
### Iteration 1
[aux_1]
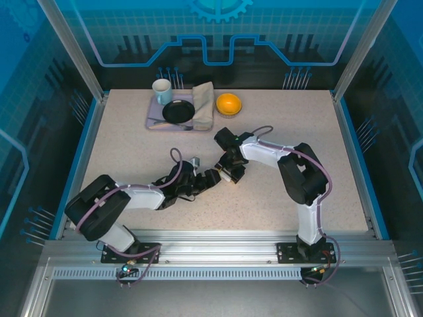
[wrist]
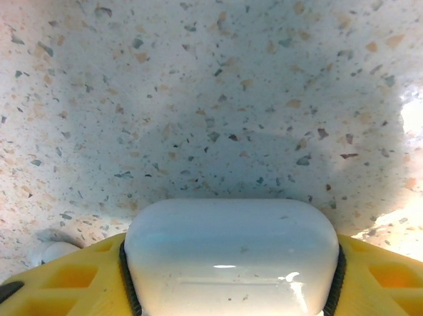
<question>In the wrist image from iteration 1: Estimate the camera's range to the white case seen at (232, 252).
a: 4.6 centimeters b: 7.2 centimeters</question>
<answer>b</answer>

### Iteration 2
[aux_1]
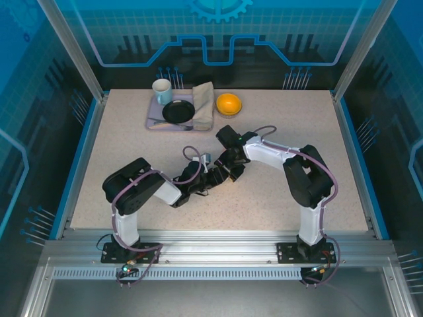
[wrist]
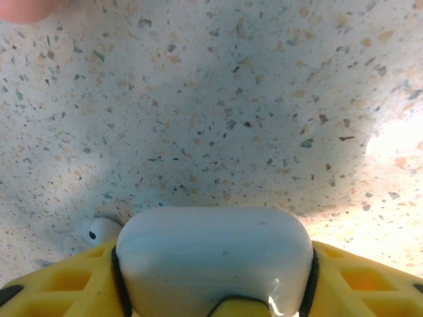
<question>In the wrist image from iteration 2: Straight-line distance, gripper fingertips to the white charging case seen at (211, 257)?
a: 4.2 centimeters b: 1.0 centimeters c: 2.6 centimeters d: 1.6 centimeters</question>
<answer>c</answer>
